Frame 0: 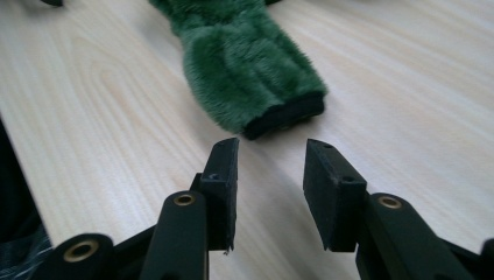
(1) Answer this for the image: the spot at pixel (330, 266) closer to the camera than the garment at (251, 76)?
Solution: Yep
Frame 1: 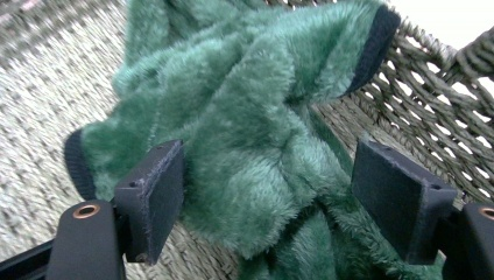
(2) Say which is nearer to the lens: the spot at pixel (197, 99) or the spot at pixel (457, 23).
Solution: The spot at pixel (197, 99)
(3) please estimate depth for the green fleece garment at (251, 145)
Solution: 4.0 inches
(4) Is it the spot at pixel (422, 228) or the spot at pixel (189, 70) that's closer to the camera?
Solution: The spot at pixel (422, 228)
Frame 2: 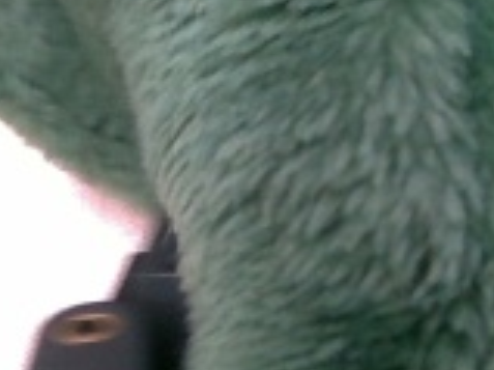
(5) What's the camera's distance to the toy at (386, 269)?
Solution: 2.2 inches
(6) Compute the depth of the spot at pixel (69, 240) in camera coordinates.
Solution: 4.7 inches
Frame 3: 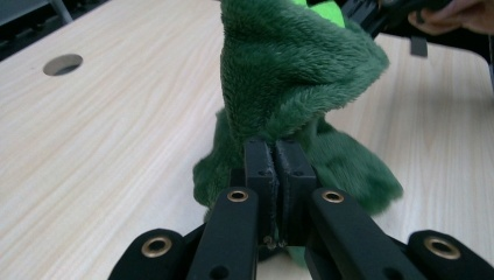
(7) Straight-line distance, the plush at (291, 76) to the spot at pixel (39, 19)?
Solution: 86.8 inches
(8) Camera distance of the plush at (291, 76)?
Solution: 3.7 inches
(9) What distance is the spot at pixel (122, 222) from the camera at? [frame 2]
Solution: 4.7 inches
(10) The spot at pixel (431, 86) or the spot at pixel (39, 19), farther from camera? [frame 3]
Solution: The spot at pixel (39, 19)
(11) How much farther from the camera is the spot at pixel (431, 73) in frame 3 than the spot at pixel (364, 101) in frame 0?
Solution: 7.3 inches
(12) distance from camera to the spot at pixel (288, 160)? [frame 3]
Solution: 3.3 inches
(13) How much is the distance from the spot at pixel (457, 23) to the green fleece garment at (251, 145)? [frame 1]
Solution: 8.0 inches
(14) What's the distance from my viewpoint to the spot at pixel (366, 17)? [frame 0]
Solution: 6.4 inches
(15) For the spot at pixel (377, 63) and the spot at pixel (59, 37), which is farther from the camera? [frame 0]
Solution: The spot at pixel (59, 37)
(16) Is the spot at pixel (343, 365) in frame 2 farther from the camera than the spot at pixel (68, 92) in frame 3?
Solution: Nope
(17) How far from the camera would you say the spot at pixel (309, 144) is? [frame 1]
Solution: 4.1 inches
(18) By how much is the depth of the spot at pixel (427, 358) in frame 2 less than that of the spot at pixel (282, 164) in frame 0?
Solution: 2.9 inches
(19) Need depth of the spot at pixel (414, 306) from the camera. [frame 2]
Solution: 2.2 inches
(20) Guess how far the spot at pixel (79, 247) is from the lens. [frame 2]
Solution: 4.7 inches
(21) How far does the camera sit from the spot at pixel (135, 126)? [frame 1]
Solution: 4.5 inches
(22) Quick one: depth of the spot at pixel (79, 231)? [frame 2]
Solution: 4.7 inches
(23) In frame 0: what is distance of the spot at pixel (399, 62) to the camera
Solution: 5.7 inches
